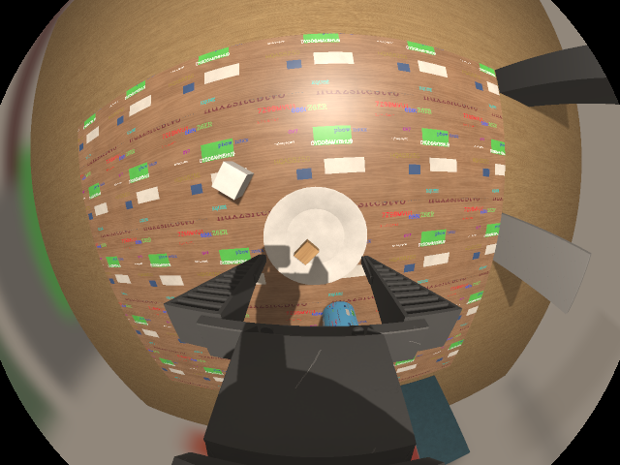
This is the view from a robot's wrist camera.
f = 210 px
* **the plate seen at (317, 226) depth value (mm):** 382
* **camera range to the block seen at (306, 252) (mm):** 381
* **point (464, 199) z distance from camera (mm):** 370
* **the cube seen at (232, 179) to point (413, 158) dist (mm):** 328
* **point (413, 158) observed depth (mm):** 346
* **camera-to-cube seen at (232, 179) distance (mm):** 311
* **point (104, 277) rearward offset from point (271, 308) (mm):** 1053
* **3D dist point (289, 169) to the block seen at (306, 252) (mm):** 153
